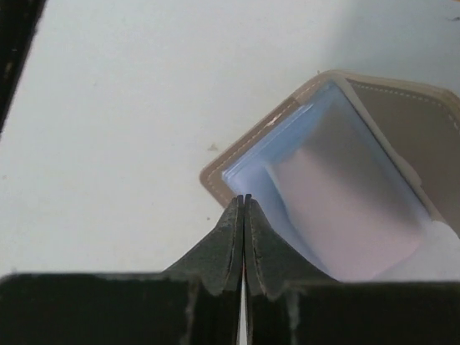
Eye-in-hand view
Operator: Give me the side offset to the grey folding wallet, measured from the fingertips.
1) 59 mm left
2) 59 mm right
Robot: 2
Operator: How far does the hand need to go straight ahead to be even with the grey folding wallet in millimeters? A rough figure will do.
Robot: 30 mm
